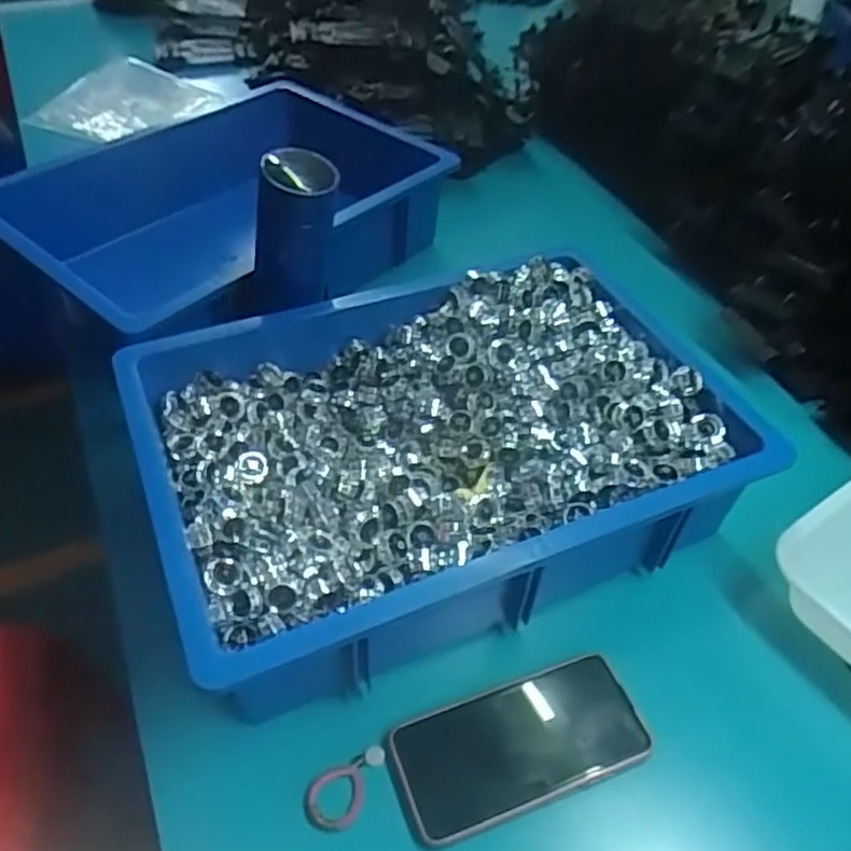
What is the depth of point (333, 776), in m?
0.471
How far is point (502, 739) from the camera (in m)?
0.486
